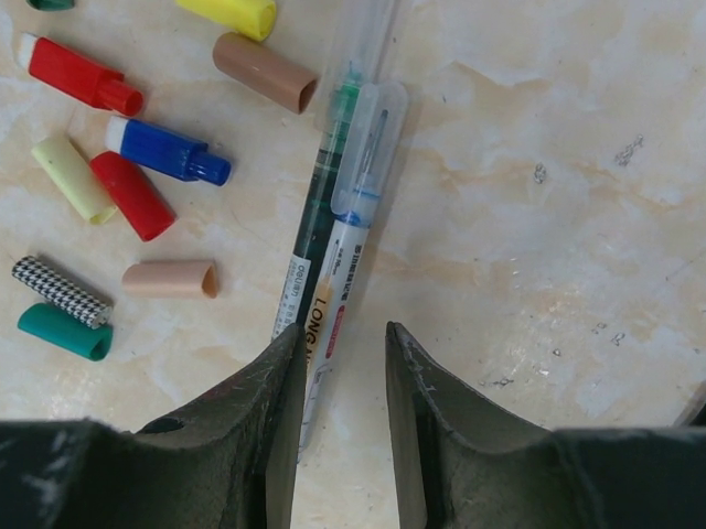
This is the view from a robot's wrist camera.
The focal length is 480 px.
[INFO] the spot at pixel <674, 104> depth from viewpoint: 13.4 centimeters
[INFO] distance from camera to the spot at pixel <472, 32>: 13.9 centimeters
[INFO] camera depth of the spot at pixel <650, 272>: 14.4 centimeters
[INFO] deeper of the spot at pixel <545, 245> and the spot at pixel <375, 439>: the spot at pixel <375, 439>
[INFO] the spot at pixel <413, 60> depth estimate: 14.3 centimeters
